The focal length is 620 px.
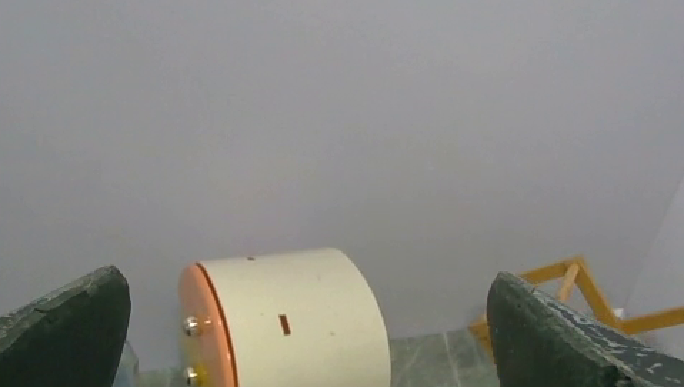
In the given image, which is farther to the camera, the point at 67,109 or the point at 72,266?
the point at 72,266

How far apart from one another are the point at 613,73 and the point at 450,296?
15.87 inches

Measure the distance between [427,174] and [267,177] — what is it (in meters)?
0.223

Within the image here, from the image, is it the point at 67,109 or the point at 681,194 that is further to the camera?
the point at 681,194

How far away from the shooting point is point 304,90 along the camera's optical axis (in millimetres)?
733

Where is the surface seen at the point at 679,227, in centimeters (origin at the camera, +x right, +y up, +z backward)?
(55.4, -5.7, -101.7)

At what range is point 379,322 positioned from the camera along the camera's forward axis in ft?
2.100

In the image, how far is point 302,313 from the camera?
0.617 meters

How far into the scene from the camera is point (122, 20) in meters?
0.631

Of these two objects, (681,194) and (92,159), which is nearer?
(92,159)

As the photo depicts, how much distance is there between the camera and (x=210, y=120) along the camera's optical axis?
713mm

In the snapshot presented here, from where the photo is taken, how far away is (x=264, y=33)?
0.684 meters

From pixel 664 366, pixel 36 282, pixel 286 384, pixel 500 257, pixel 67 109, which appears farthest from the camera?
pixel 500 257

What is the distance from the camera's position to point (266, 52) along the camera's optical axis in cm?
69.5

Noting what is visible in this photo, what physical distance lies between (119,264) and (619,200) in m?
0.762

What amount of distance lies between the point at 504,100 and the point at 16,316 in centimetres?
78.7

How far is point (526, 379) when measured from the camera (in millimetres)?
118

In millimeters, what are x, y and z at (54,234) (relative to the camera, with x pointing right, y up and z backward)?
(-339, -49, -718)

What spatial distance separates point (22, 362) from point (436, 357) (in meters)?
0.897

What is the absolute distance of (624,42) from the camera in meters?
0.845

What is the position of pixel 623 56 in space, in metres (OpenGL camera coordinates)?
(0.387, 0.189, -0.856)

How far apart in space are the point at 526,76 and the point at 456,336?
0.423 metres

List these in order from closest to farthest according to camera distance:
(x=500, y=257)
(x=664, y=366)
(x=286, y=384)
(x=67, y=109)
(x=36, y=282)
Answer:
(x=664, y=366) → (x=286, y=384) → (x=67, y=109) → (x=36, y=282) → (x=500, y=257)
